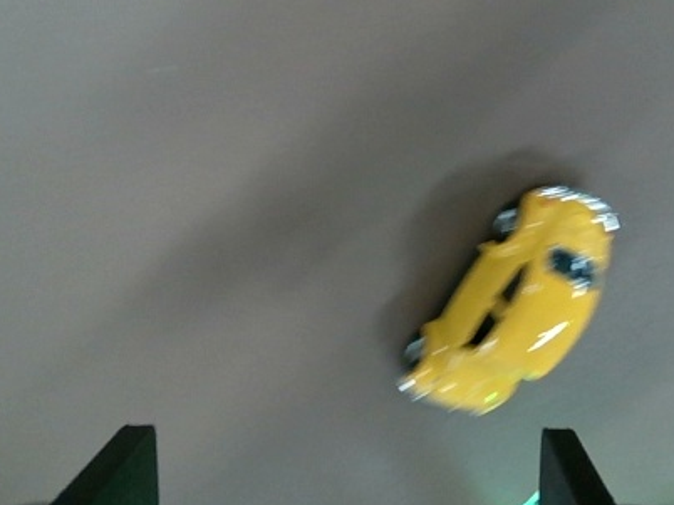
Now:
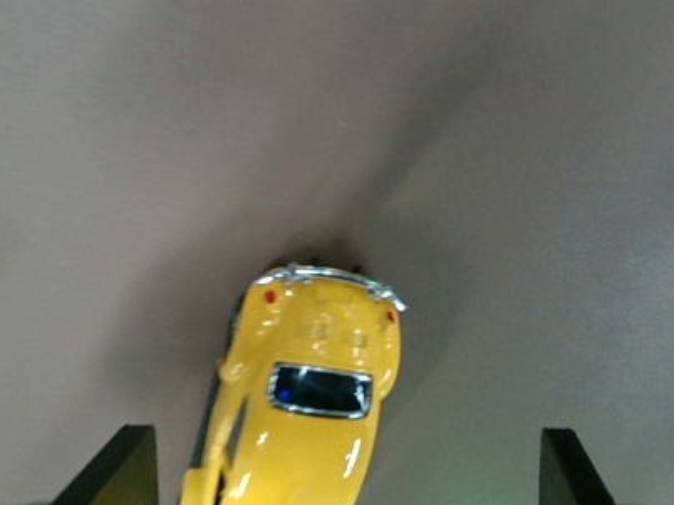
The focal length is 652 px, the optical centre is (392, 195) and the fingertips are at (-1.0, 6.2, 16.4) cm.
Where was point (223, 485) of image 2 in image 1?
[495, 320]
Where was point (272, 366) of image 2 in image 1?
[545, 247]
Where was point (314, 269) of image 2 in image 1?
[566, 193]
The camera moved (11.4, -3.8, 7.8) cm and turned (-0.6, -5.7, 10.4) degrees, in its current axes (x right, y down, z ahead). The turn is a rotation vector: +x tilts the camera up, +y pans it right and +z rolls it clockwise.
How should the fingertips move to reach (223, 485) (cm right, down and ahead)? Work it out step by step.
Same point in image 1: (495, 320)
Lens distortion: small
With the camera's turn undone = (495, 320) rotated by (0.6, 5.7, -10.4) degrees = (583, 289)
Disparity in x = 583 - 223 = 360 px
Pixels from centre = 583 - 392 = 191 px
Depth = (focal length * move right - pixels from centre * move ahead) / disparity = (652 * 11.4 - 191 * 7.8) / 360 = (7432.8 - 1489.8) / 360 = 5943 / 360 = 16.5 cm
Right of the camera = (x - centre x) * depth / focal length = (223 - 392) * 16.5 / 652 = -4.3 cm
Down from the camera = (y - centre y) * depth / focal length = (485 - 195) * 16.5 / 652 = 7.3 cm
From the fingertips = (right, down, depth) - fingertips = (-4.3, 7.3, 16.5) - (-1.0, 6.2, 16.4) = (-3.3, 1.1, 0.1) cm
Would the fingertips close on that exact spot? maybe
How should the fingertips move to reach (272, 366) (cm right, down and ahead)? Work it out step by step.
Same point in image 1: (545, 247)
Lens distortion: small
With the camera's turn undone = (545, 247) rotated by (0.6, 5.7, -10.4) degrees = (621, 206)
Disparity in x = 621 - 272 = 349 px
Pixels from centre = 621 - 392 = 229 px
Depth = (focal length * move right - pixels from centre * move ahead) / disparity = (652 * 11.4 - 229 * 7.8) / 349 = (7432.8 - 1786.2) / 349 = 5646.6 / 349 = 16.2 cm
Right of the camera = (x - centre x) * depth / focal length = (272 - 392) * 16.2 / 652 = -3.0 cm
Down from the camera = (y - centre y) * depth / focal length = (366 - 195) * 16.2 / 652 = 4.2 cm
From the fingertips = (right, down, depth) - fingertips = (-3.0, 4.2, 16.2) - (-1.0, 6.2, 16.4) = (-2.0, -2.0, -0.2) cm
Would the fingertips close on that exact spot? no
